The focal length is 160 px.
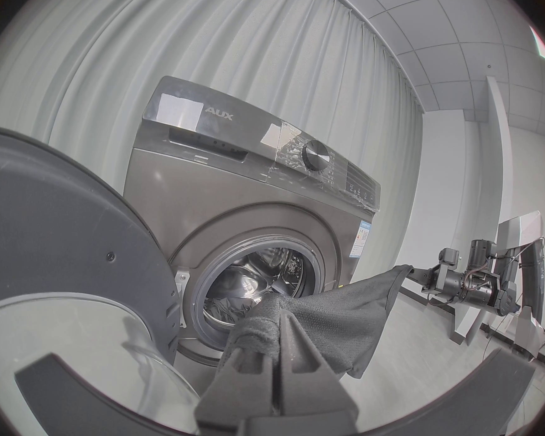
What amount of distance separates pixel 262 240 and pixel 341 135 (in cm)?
111.2

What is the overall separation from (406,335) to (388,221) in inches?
47.53

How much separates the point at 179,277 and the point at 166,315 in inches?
3.02

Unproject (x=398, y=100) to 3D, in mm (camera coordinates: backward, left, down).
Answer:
(-1397, -1527, -1447)

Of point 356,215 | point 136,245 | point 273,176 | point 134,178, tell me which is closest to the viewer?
point 136,245

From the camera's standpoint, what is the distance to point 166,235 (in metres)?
0.227

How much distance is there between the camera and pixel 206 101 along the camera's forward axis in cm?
20.8

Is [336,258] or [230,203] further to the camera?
[336,258]

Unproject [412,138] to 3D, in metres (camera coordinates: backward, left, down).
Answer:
(-1.683, -1.945, -1.133)

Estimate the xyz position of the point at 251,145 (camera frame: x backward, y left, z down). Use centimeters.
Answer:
(-24.5, 3.4, -11.6)

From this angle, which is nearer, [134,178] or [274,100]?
[134,178]

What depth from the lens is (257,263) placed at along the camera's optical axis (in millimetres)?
663

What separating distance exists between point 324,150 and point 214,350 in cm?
52.5

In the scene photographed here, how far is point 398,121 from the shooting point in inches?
56.05

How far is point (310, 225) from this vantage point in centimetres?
35.6

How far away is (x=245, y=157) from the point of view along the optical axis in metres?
0.251

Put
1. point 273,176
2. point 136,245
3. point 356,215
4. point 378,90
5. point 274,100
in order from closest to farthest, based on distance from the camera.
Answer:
1. point 136,245
2. point 273,176
3. point 356,215
4. point 274,100
5. point 378,90

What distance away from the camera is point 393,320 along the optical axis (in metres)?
1.129

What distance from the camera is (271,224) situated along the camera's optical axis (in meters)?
0.314

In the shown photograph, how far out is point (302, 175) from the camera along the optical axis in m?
0.303

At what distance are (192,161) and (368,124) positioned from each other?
5.026ft

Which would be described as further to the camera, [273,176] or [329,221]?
[329,221]

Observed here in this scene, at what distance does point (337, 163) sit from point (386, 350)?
124.3 cm
